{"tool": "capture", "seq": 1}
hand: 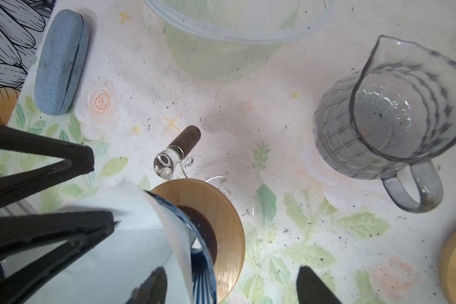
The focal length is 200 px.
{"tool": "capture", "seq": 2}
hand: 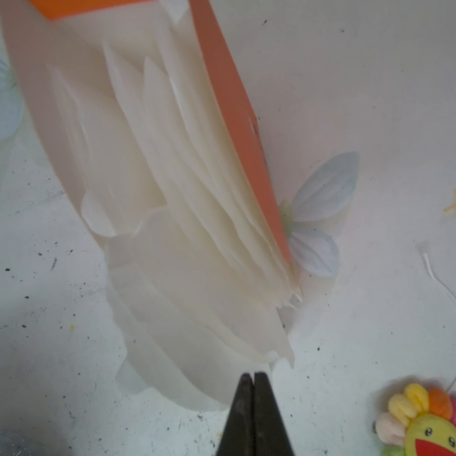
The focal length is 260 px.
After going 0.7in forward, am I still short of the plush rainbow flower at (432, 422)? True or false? True
